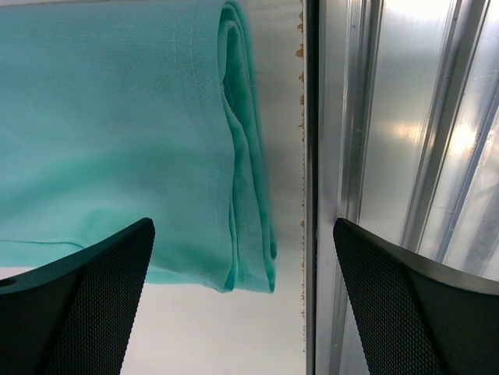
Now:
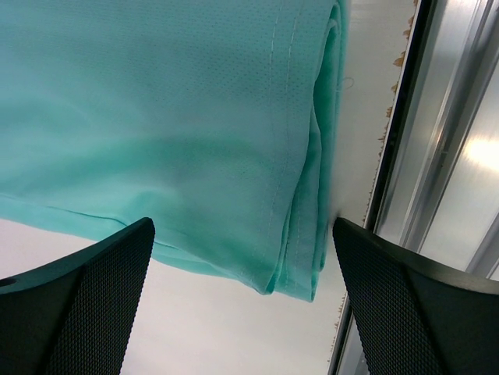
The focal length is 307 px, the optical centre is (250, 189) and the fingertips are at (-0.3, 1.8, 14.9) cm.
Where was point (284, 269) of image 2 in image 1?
[241, 265]
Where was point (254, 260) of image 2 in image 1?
[209, 260]
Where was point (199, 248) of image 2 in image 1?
[156, 258]
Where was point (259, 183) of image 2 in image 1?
[199, 183]
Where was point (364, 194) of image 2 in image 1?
[298, 179]
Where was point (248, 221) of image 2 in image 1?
[197, 222]
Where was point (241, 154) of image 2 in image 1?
[177, 157]
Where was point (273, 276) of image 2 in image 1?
[230, 273]
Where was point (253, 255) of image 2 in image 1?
[208, 256]
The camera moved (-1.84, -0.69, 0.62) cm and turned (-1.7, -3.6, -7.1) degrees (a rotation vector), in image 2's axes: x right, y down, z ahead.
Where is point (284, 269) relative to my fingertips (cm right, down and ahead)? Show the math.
Match in image 1: (241, 265)
Lens distortion: small
With the camera's turn undone = (241, 265) rotated by (1.7, 3.6, 7.1) degrees = (252, 255)
Disparity in x = 252 - 284 = -32 px
Pixels from centre = 252 - 250 = 2 px
Depth = (focal length * move right - pixels from centre * move ahead) / disparity = (307 * (-1.84) - 2 * 0.62) / (-32) = (-564.88 - 1.24) / (-32) = -566.12 / (-32) = 17.7 cm
Right of the camera = (x - centre x) * depth / focal length = (284 - 250) * 17.7 / 307 = 2.0 cm
Down from the camera = (y - centre y) * depth / focal length = (269 - 189) * 17.7 / 307 = 4.6 cm
Offset = (right, down, depth) - fingertips = (2.0, 4.6, 17.7) - (-0.3, 1.8, 14.9) = (2.3, 2.8, 2.8) cm
Would closing now pinch that exact spot? no
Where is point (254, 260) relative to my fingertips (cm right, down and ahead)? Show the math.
Match in image 1: (209, 260)
Lens distortion: small
With the camera's turn undone = (209, 260) rotated by (1.7, 3.6, 7.1) degrees = (221, 246)
Disparity in x = 221 - 254 = -33 px
Pixels from centre = 221 - 250 = -29 px
Depth = (focal length * move right - pixels from centre * move ahead) / disparity = (307 * (-1.84) - (-29) * 0.62) / (-33) = (-564.88 - (-17.98)) / (-33) = -546.9 / (-33) = 16.6 cm
Right of the camera = (x - centre x) * depth / focal length = (254 - 250) * 16.6 / 307 = 0.2 cm
Down from the camera = (y - centre y) * depth / focal length = (260 - 189) * 16.6 / 307 = 3.8 cm
Offset = (right, down, depth) - fingertips = (0.2, 3.8, 16.6) - (-0.3, 1.8, 14.9) = (0.5, 2.0, 1.7) cm
Would closing now pinch that exact spot? no
